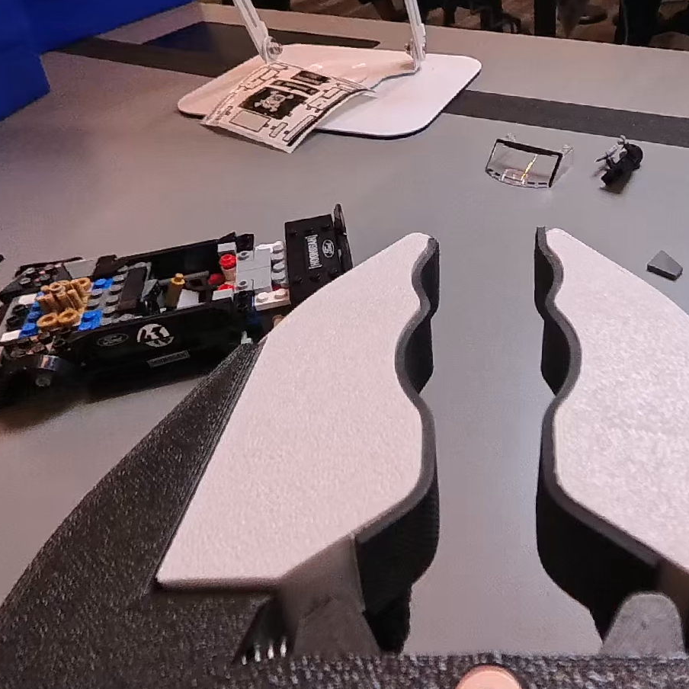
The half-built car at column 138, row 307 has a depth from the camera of 29.8 centimeters.
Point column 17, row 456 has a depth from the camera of 28.4 centimeters.
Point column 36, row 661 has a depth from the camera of 6.8 centimeters.
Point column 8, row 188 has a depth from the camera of 47.3 centimeters.
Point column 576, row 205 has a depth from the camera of 33.5 centimeters.
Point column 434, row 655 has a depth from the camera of 18.7 centimeters.
